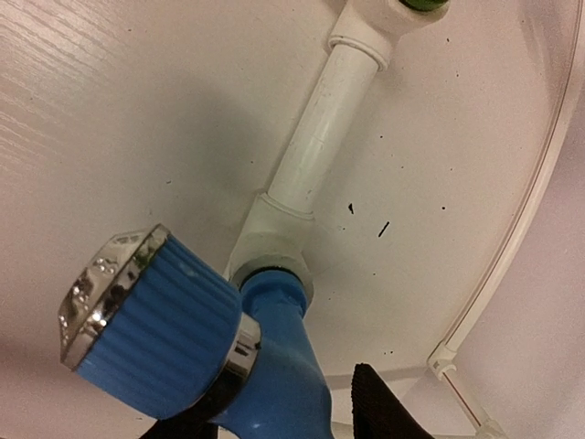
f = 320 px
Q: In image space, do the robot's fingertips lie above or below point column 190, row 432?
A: above
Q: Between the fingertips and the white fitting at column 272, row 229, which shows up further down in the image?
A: the fingertips
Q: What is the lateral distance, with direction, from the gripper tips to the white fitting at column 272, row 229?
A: left: 0.3 inches
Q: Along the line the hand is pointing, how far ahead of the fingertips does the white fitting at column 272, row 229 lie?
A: 3.2 inches
